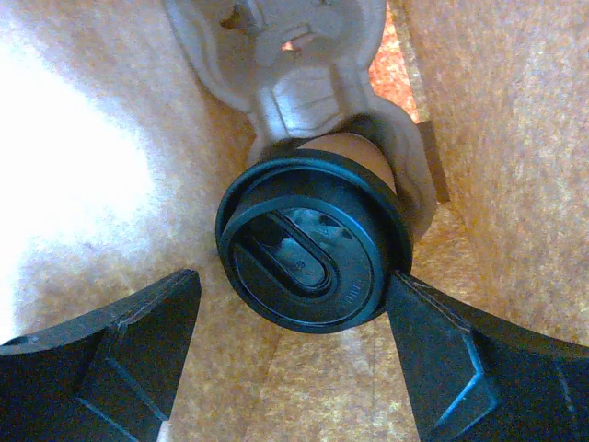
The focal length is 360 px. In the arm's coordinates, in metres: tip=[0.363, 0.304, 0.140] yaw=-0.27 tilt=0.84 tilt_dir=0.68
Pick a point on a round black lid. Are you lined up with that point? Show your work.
Round black lid: pixel (311, 232)
Going straight down, the gripper lands at: (285, 265)
Gap right in the picture ~ 0.002 m
Gap up in the picture ~ 0.017 m
Picture right, in the arm's axes = (cos(yaw), sin(yaw)) = (cos(-0.27), sin(-0.27)) = (0.964, -0.267)
Picture up, in the arm's axes = (-sin(yaw), cos(yaw)) = (0.267, 0.964)
Move = gap right * picture right + gap up * picture up = 0.002 * (0.964, -0.267) + 0.017 * (0.267, 0.964) = (0.006, 0.016) m
Target = tip + move = (0.363, 0.304) + (0.006, 0.016) = (0.369, 0.320) m
Distance to move = sqrt(0.006**2 + 0.016**2) = 0.017 m
Lined up (within 0.02 m)? 0.017 < 0.02, so yes
